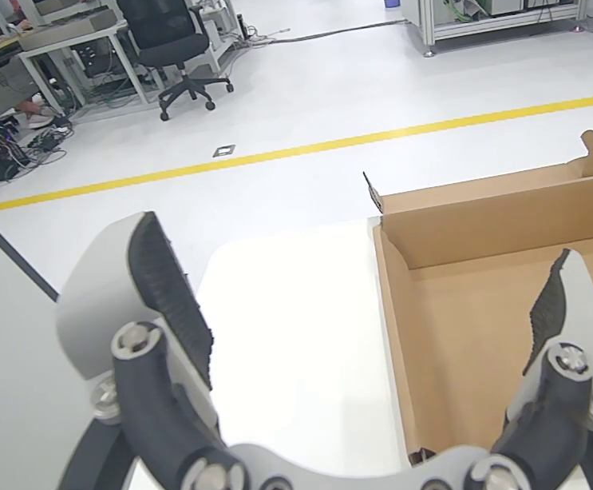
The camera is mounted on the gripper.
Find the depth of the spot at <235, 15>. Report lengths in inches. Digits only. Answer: 154.9
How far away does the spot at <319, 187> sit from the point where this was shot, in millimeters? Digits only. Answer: 1833
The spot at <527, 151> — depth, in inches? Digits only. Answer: 63.6
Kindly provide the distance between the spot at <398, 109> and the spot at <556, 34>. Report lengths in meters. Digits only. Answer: 1.520
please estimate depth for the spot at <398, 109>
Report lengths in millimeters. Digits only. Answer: 2199
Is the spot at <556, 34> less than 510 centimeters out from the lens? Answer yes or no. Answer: Yes
